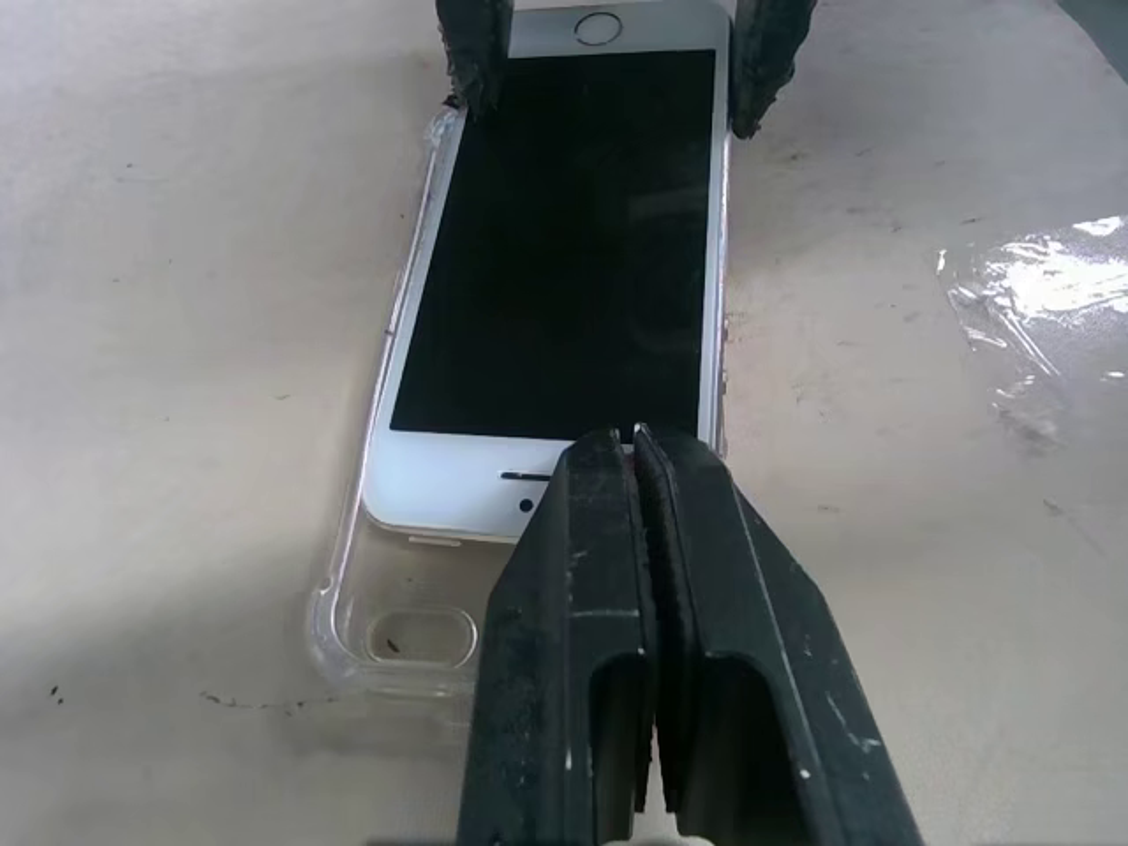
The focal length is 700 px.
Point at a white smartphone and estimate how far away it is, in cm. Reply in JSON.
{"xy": [617, 316], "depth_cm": 11.7}
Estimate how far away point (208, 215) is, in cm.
15.4
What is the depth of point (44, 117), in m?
0.179
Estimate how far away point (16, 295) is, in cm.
15.0
